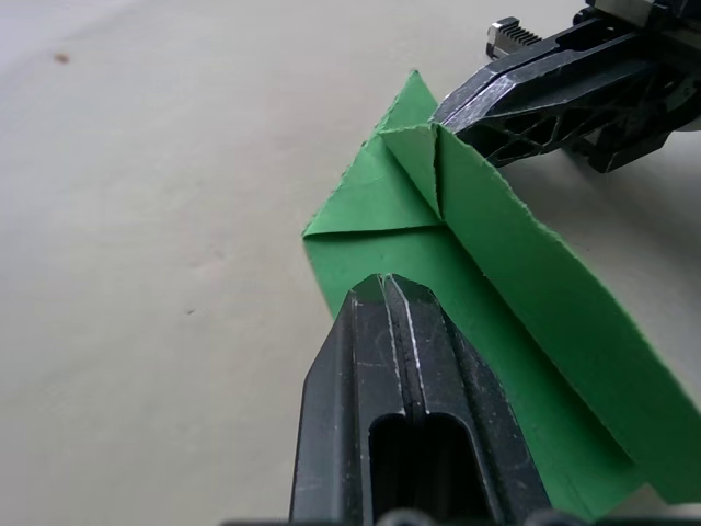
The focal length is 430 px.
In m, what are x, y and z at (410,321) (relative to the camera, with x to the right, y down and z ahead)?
(0.010, 0.010, 0.070)

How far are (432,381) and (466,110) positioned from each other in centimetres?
9.1

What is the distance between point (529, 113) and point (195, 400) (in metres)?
0.113

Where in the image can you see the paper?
(516, 286)

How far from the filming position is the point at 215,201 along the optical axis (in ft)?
0.401

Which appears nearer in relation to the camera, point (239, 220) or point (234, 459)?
point (234, 459)

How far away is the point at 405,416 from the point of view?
0.059 metres

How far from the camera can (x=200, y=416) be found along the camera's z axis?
0.090 m

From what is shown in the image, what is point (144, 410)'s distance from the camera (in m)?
0.089

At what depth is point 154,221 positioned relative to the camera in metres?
0.114

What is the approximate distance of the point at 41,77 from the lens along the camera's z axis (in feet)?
0.432

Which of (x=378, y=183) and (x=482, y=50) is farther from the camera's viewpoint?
(x=482, y=50)

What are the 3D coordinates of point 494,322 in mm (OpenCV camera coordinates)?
(38, 16, 113)

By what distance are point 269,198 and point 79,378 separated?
2.57 inches

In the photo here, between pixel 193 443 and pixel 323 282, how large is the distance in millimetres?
48

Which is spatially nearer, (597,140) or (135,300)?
(135,300)

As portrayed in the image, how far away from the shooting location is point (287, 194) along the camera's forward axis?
12.8 cm

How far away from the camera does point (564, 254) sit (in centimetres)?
9.1
